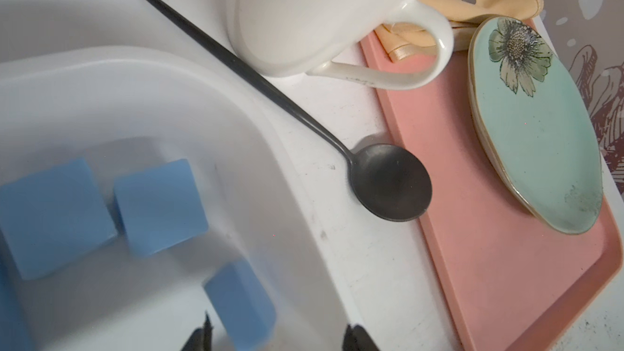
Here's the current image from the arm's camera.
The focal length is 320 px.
**up/down in my cam frame to face the white tray at [267, 140]
Reply in plain English.**
To point right at the white tray at [267, 140], the image-frame shift for the gripper is up.

**How far does the camera sit from the white tray at [267, 140], in centimeters? Reply in plain English.**
As far as I can tell, the white tray at [267, 140] is 11.6 cm from the camera.

**How much do the fingers need to go left or right to get in line with the white tray at [267, 140], in centimeters? Reply in plain English.**
The arm's lateral step to align the jaws with the white tray at [267, 140] is 0.4 cm to the left.

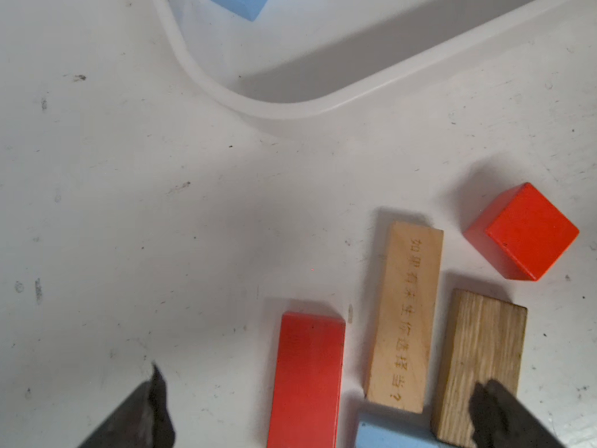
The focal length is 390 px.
**How far does the camera sit from the red cube at [522, 230], in centimeters? Reply in plain English.**
As far as I can tell, the red cube at [522, 230] is 16.4 cm from the camera.

**How much do the fingers need to go left or right to get in line with the red cube at [522, 230], in centimeters? Reply in plain English.**
The arm's lateral step to align the jaws with the red cube at [522, 230] is 8.7 cm to the right.

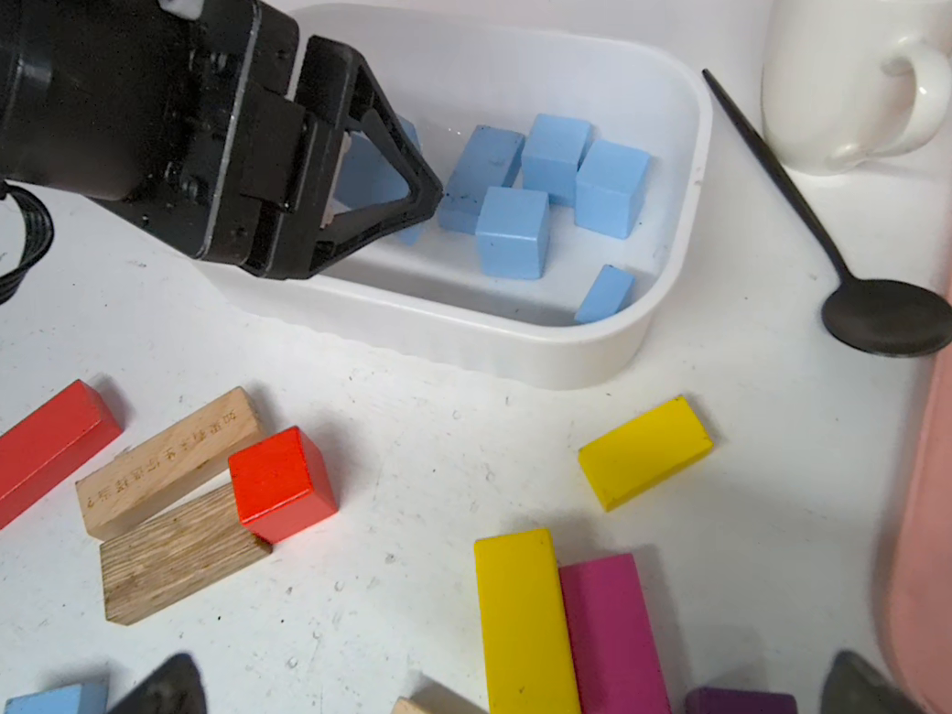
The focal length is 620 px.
**How far does the camera sit from the yellow bar at [524, 625], in centimeters? Reply in plain English.**
As far as I can tell, the yellow bar at [524, 625] is 20.7 cm from the camera.

**How much do the fingers need to go left or right to get in line with the black spoon at [876, 321], in centimeters? Reply in plain English.**
The arm's lateral step to align the jaws with the black spoon at [876, 321] is 15.3 cm to the right.

